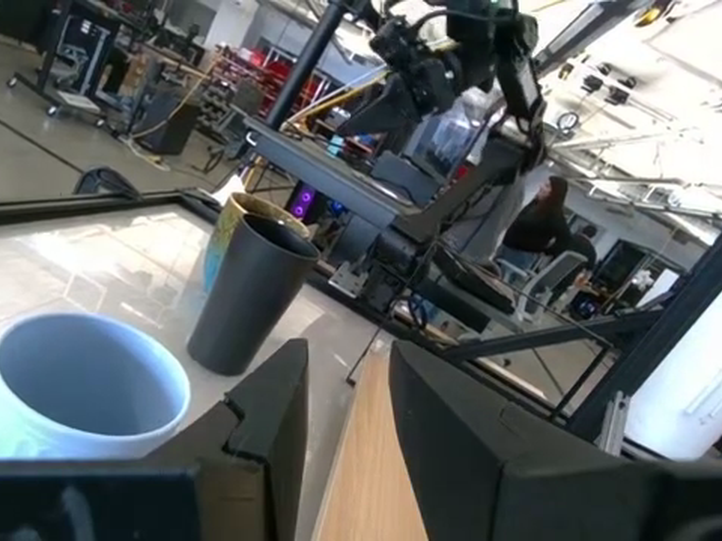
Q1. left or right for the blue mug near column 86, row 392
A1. Left, that's it.

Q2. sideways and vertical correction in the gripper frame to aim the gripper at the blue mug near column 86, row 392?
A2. You'd move 10.6 cm to the left and 6.5 cm down.

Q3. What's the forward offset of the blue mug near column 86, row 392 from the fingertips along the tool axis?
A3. 8.4 cm along the approach axis.

